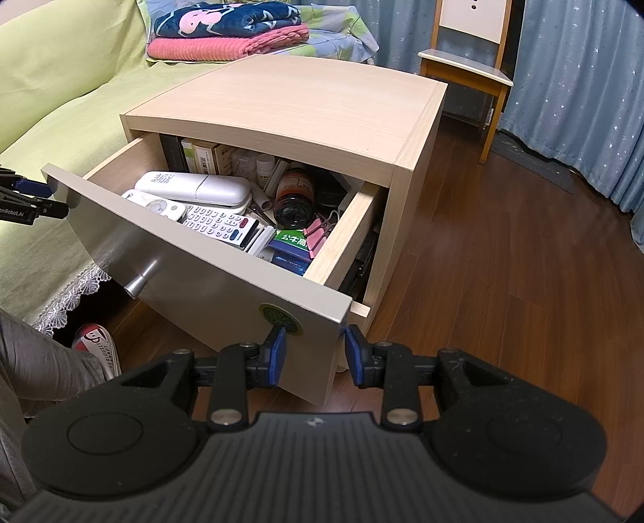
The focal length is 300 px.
How far into the scene is the wooden chair at (x=467, y=64), counting from the camera? -> 39.1 inches
What is the true 3D distance from the nightstand at (x=302, y=105) to the white remote at (x=193, y=187)? -> 6.4 inches
I need to know: is the point at (x=254, y=39) over 50 inches from the camera? -> no
Depth estimate for the keyed remote at (x=221, y=225), please. -> 13.3 inches
